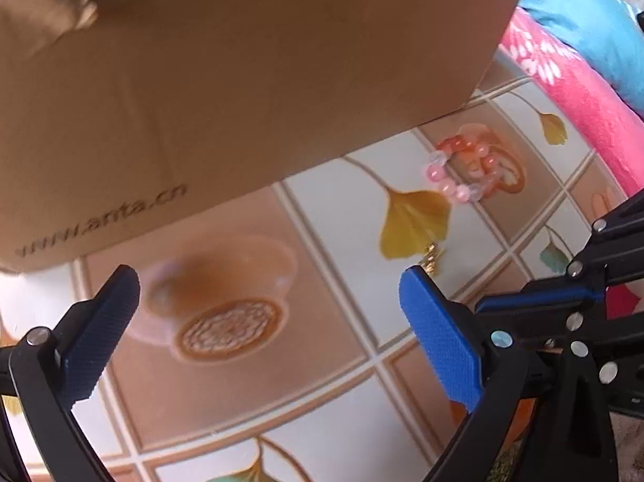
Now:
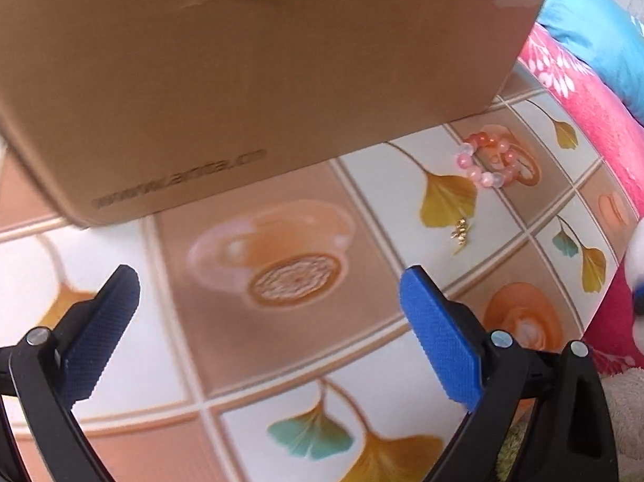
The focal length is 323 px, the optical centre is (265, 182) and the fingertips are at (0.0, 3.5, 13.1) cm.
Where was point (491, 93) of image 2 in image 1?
[470, 87]
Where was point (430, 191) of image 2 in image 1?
[393, 213]
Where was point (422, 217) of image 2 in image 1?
[382, 247]
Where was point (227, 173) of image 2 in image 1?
[149, 212]
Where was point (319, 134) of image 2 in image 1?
[254, 158]
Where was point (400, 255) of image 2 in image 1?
[352, 295]
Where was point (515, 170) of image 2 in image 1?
[497, 177]
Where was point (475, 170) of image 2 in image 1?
[448, 183]
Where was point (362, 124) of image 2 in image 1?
[308, 140]
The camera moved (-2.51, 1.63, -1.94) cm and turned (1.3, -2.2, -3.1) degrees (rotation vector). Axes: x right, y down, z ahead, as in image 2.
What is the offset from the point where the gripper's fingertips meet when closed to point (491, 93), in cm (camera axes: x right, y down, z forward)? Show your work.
Same point in image 1: (470, 87)
Lens distortion: too large to triangulate
Depth by eye ≈ 19.3 cm
Right of the camera ≈ 17.0 cm
Down from the camera ≈ -6.7 cm
Offset = (right, down, depth) − fingertips = (17.0, -6.7, 19.3) − (0.0, 3.5, 13.1) = (17.0, -10.2, 6.2) cm
Would closing now pinch that exact spot? no
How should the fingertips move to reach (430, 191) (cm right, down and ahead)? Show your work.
Same point in image 1: (393, 213)
Lens distortion: noticeable, but triangulation still works here
Corrected for the turn = (393, 213) rotated by (-1.3, 2.2, 3.1) degrees = (406, 228)
Shift in y = 228 − 191 = 37 px
Pixels from centre = 228 − 182 = 46 px
Depth = (focal length × move down − pixels from centre × move ahead) / shift = (323 × 1.63 − 46 × (-1.94)) / 37 = (526.49 − (-89.24)) / 37 = 615.73 / 37 = 16.6 cm
Right of the camera ≈ 9.3 cm
Down from the camera ≈ 0.5 cm
Offset = (right, down, depth) − fingertips = (9.3, 0.5, 16.6) − (0.0, 3.5, 13.1) = (9.3, -3.0, 3.5) cm
Would closing now pinch that exact spot? no
